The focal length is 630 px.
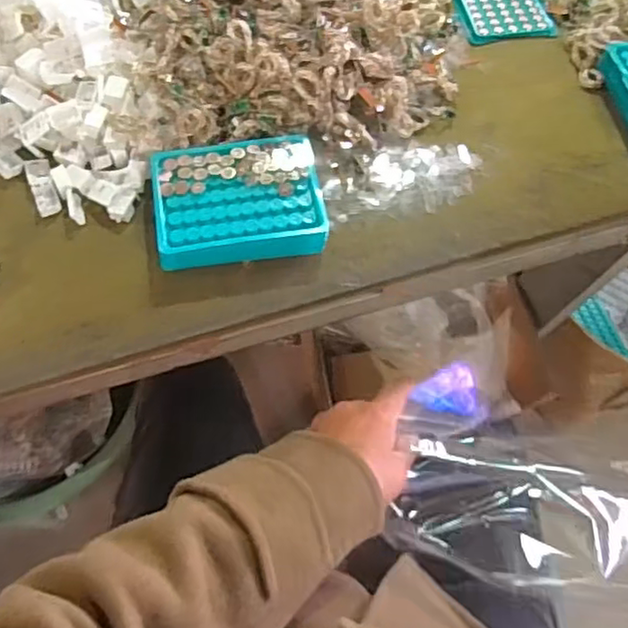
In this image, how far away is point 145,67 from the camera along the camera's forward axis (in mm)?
496

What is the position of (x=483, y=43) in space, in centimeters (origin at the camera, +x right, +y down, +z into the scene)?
(16.9, -27.4, 60.1)

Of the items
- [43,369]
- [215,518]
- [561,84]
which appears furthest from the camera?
[561,84]

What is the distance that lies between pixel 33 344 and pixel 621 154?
1.708 feet

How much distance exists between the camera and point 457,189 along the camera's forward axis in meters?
0.540

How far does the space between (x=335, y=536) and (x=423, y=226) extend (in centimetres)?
24.3

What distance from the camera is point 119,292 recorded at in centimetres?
47.9

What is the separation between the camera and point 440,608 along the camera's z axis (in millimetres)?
510

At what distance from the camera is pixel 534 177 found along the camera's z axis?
0.554 meters

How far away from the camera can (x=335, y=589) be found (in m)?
0.468

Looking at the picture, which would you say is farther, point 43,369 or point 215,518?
point 43,369

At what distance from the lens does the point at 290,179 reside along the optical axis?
488 mm

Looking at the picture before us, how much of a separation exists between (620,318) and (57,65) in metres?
1.003

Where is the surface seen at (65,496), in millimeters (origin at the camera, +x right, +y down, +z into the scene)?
(-373, 257, 972)

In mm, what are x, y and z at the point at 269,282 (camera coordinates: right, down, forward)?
(-36, -30, 490)

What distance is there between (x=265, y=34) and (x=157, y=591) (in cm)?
41.0

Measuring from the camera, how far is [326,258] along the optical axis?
50.4cm

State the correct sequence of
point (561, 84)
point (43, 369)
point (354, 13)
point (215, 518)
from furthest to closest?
point (561, 84) → point (354, 13) → point (43, 369) → point (215, 518)

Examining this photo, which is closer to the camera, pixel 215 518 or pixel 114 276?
pixel 215 518

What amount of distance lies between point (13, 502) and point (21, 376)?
1.925 ft

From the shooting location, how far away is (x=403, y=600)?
47.9cm

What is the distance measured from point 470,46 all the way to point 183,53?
0.287m
